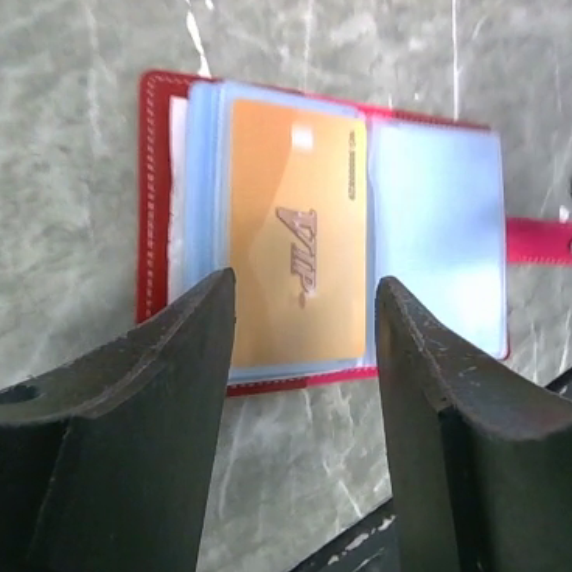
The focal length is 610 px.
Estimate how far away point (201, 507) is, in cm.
11.4
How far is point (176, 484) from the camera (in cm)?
9.5
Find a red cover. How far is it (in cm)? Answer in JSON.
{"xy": [535, 241], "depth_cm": 27.7}
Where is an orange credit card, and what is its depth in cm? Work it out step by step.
Position in the image: (296, 160)
Edges: (297, 109), (297, 362)
Size in pixels = 362 - 109 = 253 px
Real size: about 8.5 cm
Distance from the camera = focal length * real size / size in pixels = 610 * 8.5 / 253 = 20.5 cm
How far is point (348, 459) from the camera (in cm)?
22.3
